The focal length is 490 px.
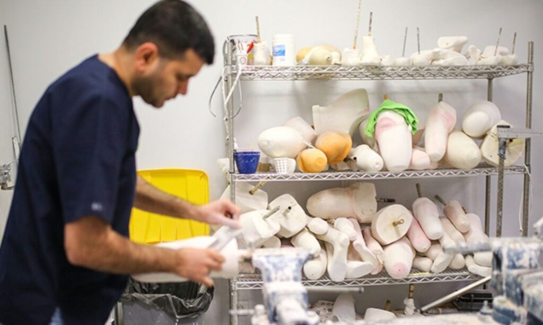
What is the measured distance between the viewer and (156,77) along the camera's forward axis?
1.23 meters

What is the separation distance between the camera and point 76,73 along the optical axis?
116 centimetres

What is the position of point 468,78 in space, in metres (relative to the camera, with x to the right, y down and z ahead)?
(1.15, -0.49, 2.88)

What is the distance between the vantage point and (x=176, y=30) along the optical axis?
1.20 m

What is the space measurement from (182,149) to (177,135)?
3.4 inches

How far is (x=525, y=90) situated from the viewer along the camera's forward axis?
9.68 ft

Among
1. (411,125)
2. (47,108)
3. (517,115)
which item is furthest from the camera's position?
(517,115)

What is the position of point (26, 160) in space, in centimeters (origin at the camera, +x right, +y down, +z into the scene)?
(-60, -1, 121)

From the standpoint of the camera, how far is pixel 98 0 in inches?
106

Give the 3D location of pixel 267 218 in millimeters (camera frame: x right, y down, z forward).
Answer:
(-20, 281, 2459)

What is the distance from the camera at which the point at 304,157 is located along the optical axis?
95.7 inches

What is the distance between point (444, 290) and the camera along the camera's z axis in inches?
118

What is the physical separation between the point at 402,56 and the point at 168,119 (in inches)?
54.5

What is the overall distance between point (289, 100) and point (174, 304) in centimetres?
126

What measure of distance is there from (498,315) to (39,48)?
2552mm

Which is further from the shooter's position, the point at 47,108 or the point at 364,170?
the point at 364,170

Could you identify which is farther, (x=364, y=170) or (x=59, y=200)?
(x=364, y=170)

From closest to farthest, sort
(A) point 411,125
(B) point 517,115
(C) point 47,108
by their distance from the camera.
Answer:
(C) point 47,108 → (A) point 411,125 → (B) point 517,115

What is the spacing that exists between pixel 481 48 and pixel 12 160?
2.72 meters

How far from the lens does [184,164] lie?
9.21ft

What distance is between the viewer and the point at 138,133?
1327mm

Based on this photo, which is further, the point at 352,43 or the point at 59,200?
the point at 352,43

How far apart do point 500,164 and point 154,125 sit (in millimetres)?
1851
